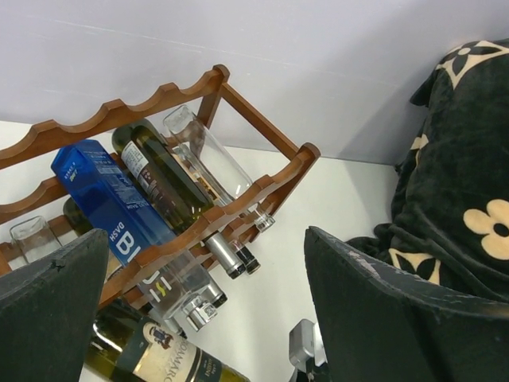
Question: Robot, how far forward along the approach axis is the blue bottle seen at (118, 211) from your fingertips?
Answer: 17.6 centimeters.

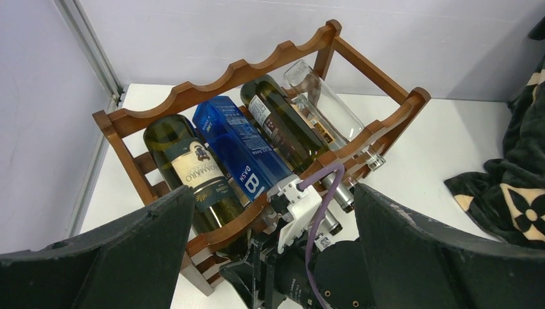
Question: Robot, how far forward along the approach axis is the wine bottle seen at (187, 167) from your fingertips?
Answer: 14.9 centimeters.

